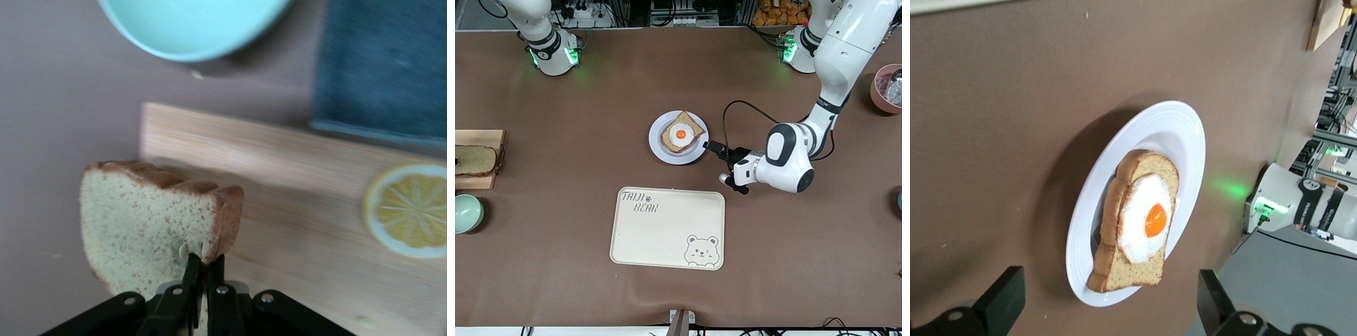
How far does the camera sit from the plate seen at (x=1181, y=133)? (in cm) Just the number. 30.9
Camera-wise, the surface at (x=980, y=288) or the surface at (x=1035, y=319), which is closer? surface at (x=980, y=288)
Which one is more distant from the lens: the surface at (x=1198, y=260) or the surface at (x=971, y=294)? surface at (x=1198, y=260)
